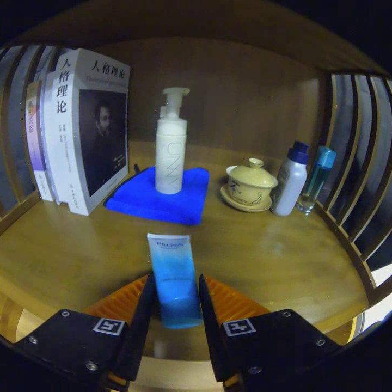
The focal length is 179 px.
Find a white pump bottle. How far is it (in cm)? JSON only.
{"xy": [171, 147], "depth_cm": 22.6}
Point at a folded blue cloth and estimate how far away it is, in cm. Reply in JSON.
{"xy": [162, 201], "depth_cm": 23.9}
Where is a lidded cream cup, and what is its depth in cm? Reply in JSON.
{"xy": [250, 182], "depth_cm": 22.8}
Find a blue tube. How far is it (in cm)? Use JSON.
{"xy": [172, 277], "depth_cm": 12.9}
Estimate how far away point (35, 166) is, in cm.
21.2
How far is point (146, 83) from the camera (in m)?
0.253
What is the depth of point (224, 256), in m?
0.185
